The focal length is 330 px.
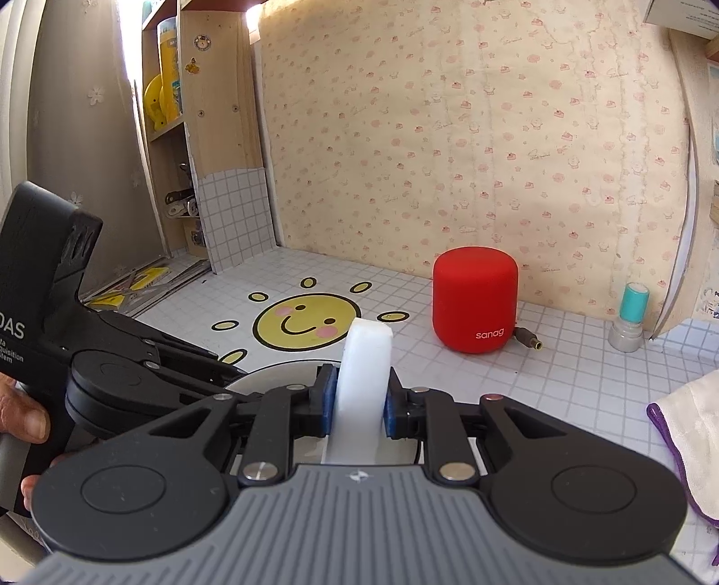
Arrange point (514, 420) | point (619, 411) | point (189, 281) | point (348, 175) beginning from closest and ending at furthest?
point (514, 420) → point (619, 411) → point (348, 175) → point (189, 281)

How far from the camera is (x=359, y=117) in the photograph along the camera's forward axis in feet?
1.287

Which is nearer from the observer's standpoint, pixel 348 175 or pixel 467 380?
pixel 467 380

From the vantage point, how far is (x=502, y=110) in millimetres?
288

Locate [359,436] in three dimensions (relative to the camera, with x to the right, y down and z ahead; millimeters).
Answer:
(0, 46, 102)

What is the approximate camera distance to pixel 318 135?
446 mm

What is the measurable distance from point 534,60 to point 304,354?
1.223 ft

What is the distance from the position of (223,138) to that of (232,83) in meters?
0.099

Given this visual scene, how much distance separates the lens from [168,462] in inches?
2.08

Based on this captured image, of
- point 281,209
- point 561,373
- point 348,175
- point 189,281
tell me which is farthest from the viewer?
point 281,209

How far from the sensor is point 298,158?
0.492 metres

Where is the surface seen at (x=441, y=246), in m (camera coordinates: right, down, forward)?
(0.103, -0.059, 0.415)

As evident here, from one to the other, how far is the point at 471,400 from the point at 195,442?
225 millimetres

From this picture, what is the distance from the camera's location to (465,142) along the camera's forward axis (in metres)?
0.330

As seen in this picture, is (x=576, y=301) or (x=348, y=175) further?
(x=348, y=175)

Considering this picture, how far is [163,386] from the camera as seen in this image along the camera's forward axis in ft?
0.379

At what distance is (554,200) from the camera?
296mm

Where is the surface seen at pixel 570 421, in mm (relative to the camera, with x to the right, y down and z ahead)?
(158, 96, 204)

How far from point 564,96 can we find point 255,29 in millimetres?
501

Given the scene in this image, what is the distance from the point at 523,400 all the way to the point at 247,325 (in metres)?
0.297

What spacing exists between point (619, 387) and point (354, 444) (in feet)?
0.838

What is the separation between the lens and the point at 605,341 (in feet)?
0.904

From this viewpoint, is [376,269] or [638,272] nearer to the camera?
[638,272]
